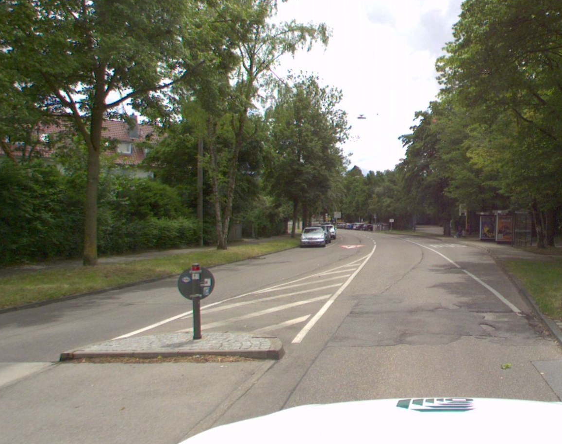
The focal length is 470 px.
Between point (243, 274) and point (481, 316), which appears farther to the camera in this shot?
point (243, 274)

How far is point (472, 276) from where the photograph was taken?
12.7 metres

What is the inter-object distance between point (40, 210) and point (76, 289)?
7.37 metres

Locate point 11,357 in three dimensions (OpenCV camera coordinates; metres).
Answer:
(-2.87, 1.53, 6.59)

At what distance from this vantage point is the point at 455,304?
836 cm

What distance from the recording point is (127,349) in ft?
20.4

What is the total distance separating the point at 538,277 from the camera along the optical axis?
36.0 feet

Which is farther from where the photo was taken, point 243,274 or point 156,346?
point 243,274

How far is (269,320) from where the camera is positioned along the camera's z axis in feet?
26.2

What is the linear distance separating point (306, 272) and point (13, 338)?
9174 mm

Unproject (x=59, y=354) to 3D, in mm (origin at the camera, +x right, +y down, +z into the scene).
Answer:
(-2406, 1530, 6593)

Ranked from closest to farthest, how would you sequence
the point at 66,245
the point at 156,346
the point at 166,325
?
the point at 156,346 < the point at 166,325 < the point at 66,245

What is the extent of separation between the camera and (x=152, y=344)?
635 cm

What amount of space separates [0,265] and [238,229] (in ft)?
77.5

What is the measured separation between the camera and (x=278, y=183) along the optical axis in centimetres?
4147

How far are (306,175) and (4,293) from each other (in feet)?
93.8

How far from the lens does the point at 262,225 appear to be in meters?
49.1

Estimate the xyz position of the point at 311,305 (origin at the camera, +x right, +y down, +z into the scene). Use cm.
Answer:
(64, 156, 915)

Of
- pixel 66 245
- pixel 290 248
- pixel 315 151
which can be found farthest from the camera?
pixel 315 151

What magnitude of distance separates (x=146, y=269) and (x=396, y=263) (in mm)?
8652

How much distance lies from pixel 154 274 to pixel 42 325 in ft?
22.2

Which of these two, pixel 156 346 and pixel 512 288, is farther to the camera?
pixel 512 288

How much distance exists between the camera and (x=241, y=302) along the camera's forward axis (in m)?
9.99
